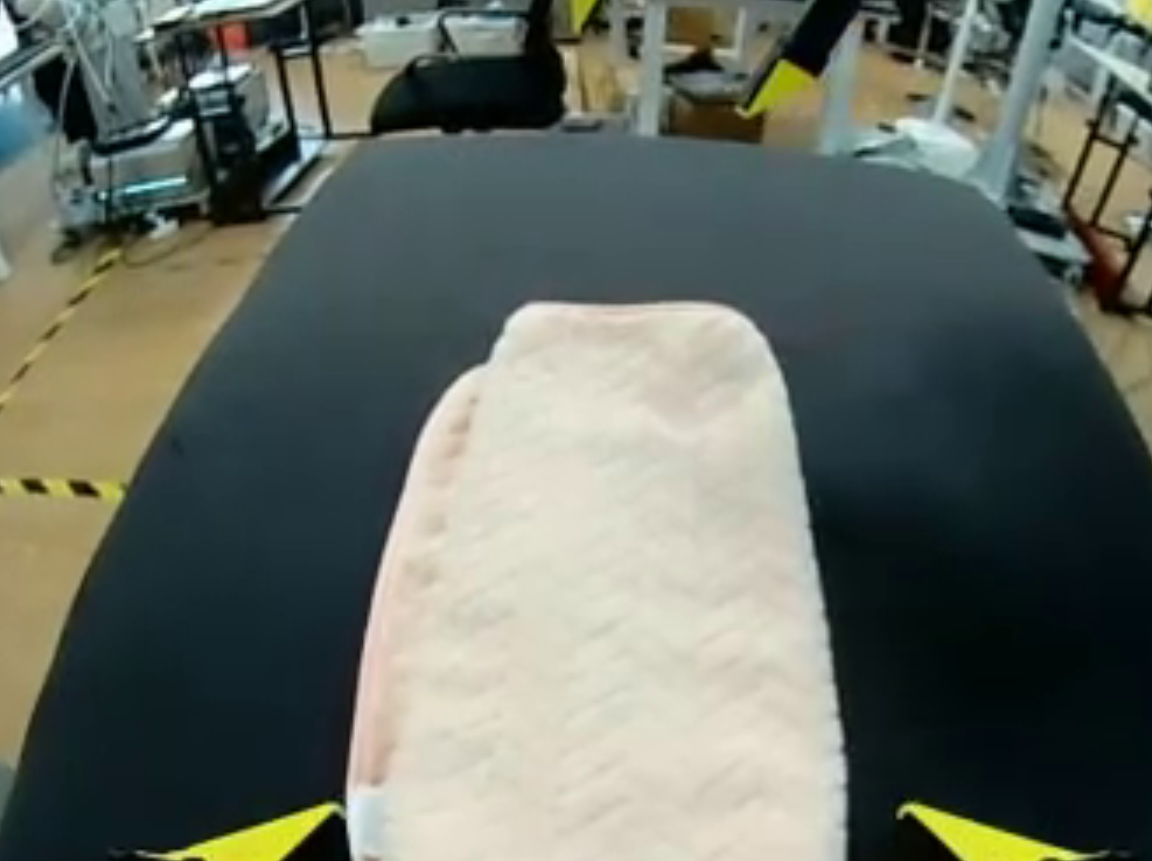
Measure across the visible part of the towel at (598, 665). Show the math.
Physical span: about 20.8 cm
Endpoints: (362, 665), (831, 665)
Span in pixels = 831 - 362 = 469 px
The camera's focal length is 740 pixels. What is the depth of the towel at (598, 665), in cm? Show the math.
Depth = focal length * physical span / span in pixels = 740 * 20.8 / 469 = 32.8 cm
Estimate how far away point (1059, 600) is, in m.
0.36
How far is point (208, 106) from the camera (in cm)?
185.4
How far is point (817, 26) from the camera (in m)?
0.27
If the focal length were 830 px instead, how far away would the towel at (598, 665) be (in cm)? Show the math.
Depth = focal length * physical span / span in pixels = 830 * 20.8 / 469 = 36.8 cm
